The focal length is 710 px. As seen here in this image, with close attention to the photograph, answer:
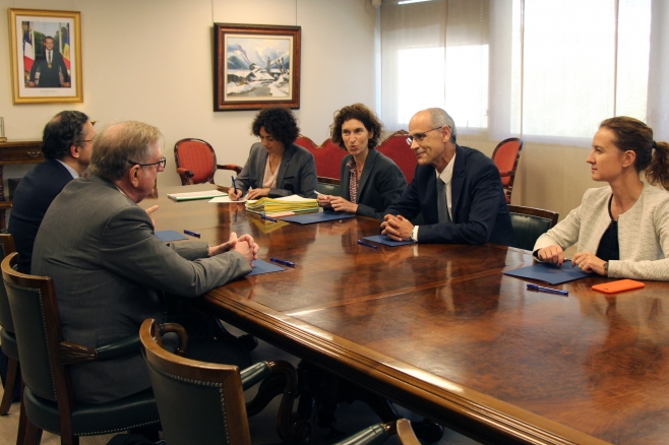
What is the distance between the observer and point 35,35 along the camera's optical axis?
6.45m

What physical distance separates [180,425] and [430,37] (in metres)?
6.89

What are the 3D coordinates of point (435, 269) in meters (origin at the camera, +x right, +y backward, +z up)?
(0.37, -2.61, -0.17)

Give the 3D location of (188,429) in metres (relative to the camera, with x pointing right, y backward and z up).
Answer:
(-0.30, -1.46, -0.42)

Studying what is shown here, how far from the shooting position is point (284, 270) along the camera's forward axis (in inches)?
103

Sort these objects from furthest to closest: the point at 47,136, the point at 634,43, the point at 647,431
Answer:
the point at 634,43, the point at 47,136, the point at 647,431

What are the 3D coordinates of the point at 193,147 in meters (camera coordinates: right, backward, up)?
(-1.44, -7.33, 0.76)

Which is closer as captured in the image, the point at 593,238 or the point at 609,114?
the point at 593,238

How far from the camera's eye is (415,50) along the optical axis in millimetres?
8030

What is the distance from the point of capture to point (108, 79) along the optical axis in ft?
22.7

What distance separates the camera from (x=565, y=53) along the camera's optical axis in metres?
6.33

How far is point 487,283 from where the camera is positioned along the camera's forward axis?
7.84 feet

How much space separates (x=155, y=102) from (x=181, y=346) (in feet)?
17.8

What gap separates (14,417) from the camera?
3220 mm

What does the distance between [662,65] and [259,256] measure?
4163mm

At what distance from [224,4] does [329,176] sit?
2.17 meters

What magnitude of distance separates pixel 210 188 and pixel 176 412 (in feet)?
12.4

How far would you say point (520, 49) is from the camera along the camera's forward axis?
6.78m

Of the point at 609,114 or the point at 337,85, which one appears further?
the point at 337,85

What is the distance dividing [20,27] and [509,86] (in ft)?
14.8

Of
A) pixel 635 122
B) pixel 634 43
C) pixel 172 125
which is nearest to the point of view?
pixel 635 122

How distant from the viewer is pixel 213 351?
2.59m

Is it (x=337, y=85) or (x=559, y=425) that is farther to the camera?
(x=337, y=85)
